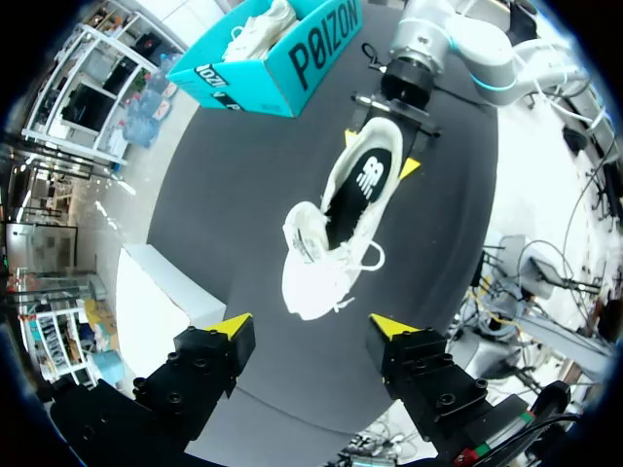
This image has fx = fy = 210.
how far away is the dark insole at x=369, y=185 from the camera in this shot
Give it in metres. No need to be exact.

The dark insole at x=369, y=185 sits about 0.28 metres away.

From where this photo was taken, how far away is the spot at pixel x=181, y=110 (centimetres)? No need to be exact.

Depth: 142 centimetres.

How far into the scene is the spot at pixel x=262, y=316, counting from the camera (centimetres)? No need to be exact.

Maybe 35 centimetres.

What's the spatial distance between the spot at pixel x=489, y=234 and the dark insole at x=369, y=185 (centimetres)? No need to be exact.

About 100 centimetres apart.

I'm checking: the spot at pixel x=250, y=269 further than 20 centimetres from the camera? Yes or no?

Yes

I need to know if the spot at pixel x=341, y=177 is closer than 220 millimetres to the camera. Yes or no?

No

